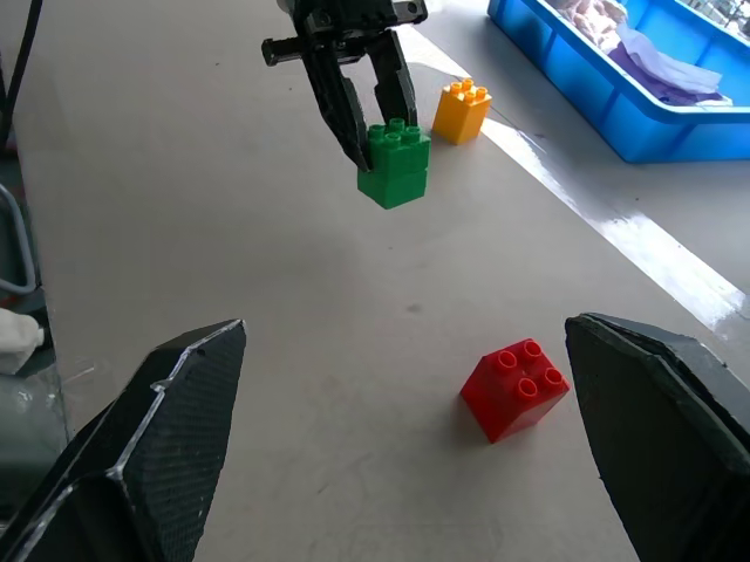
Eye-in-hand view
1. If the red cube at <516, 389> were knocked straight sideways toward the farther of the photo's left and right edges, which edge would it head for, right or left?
left
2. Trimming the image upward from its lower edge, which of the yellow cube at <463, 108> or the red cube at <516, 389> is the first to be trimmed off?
the red cube
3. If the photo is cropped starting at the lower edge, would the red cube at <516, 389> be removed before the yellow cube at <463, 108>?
yes
